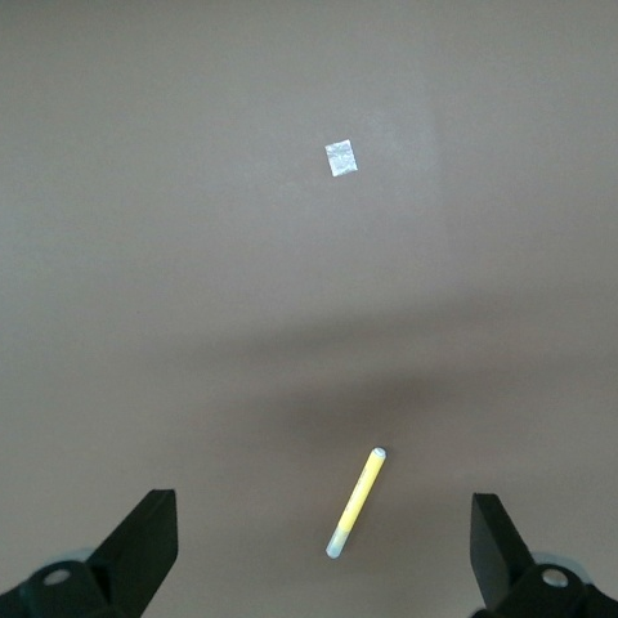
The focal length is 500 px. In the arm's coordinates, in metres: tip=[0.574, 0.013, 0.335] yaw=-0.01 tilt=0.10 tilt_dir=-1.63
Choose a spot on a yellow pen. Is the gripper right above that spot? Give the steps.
Yellow pen: at (376, 457)
Going straight down, the gripper lands at: (348, 311)
Gap right in the picture: about 0.026 m
Gap up in the picture: about -0.152 m
Picture right, in the arm's axes = (cos(yaw), sin(yaw)) = (cos(-0.01), sin(-0.01)) = (1.000, -0.010)
Picture up, in the arm's axes = (-sin(yaw), cos(yaw)) = (0.010, 1.000)
Move = gap right * picture right + gap up * picture up = 0.026 * (1.000, -0.010) + (-0.152) * (0.010, 1.000) = (0.024, -0.152) m
Target = tip + move = (0.574, 0.013) + (0.024, -0.152) = (0.598, -0.139) m
Length of the move = sqrt(0.024^2 + (-0.152)^2) = 0.154 m
Lined up (within 0.02 m)? 0.154 >= 0.02, so no
